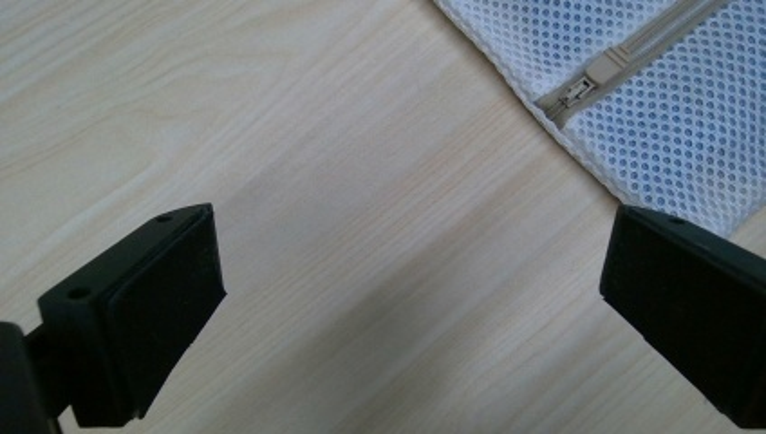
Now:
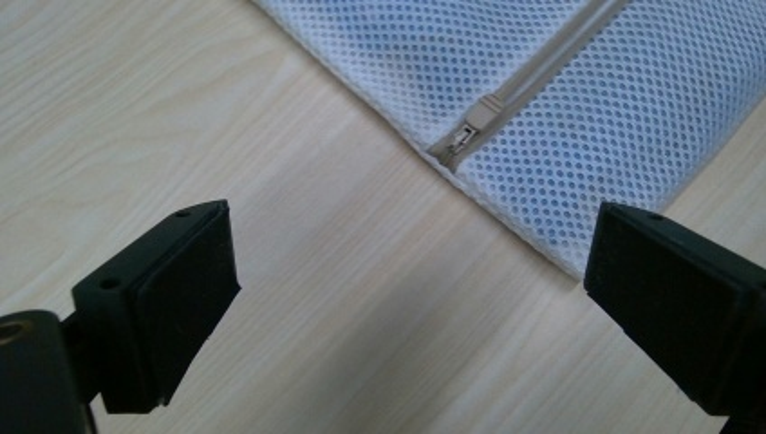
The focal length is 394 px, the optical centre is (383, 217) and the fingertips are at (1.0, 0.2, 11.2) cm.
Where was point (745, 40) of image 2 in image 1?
out of view
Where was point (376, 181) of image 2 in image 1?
[476, 128]
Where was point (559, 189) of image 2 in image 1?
[674, 157]
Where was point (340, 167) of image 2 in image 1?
[439, 108]
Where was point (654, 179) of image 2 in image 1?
out of view
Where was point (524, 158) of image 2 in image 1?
[640, 120]
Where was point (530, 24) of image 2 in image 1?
out of view
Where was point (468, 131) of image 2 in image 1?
[586, 84]
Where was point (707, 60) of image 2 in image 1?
out of view
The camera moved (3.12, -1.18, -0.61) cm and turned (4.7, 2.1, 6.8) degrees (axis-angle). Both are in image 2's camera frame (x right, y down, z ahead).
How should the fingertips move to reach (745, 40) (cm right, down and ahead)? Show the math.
Match in image 1: out of view, so can't triangulate
Depth: about 18.2 cm
Right of the camera: about 16.9 cm
Down from the camera: about -8.2 cm
From the fingertips = (right, down, depth) - fingertips = (16.9, -8.2, 18.2) - (1.0, 0.2, 11.2) = (15.9, -8.4, 7.0) cm
Between the fingers? no
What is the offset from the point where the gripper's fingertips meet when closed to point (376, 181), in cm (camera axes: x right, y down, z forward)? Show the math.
Match in image 1: (476, 128)
Lens distortion: small
With the camera's turn undone = (476, 128) rotated by (-4.7, -2.1, -6.8) degrees = (451, 153)
Shift in x = 451 - 376 = 75 px
Pixels from centre = 451 - 383 = 68 px
Depth = (focal length * move right - pixels from centre * move ahead) / shift = (394 * 3.12 - 68 * (-0.61)) / 75 = (1229.28 - (-41.48)) / 75 = 1270.76 / 75 = 16.9 cm
Right of the camera = (x - centre x) * depth / focal length = (376 - 383) * 16.9 / 394 = -0.3 cm
Down from the camera = (y - centre y) * depth / focal length = (181 - 217) * 16.9 / 394 = -1.5 cm
From the fingertips = (right, down, depth) - fingertips = (-0.3, -1.5, 16.9) - (1.0, 0.2, 11.2) = (-1.3, -1.7, 5.7) cm
Between the fingers? no
